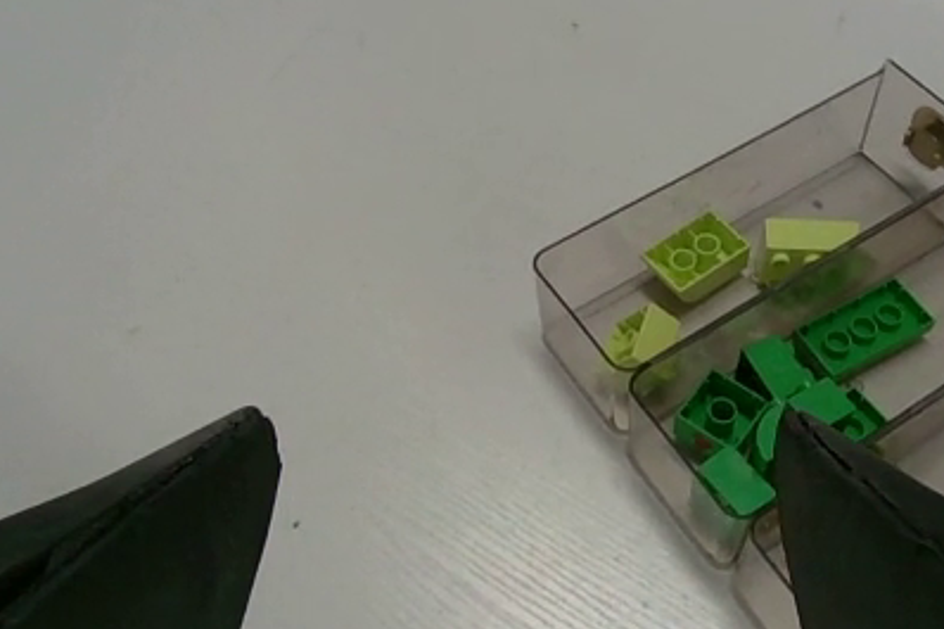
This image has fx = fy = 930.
Prompt: If the photo were rotated 180 degrees, which side of the yellow-green lego at (708, 255) would the dark green lego at (876, 326) be on, right or left?
Response: Left.

Prompt: To approach the yellow-green lego at (708, 255) from the side away from the dark green lego at (876, 326), do I come in from the left or right, in the camera view?
Response: Left.

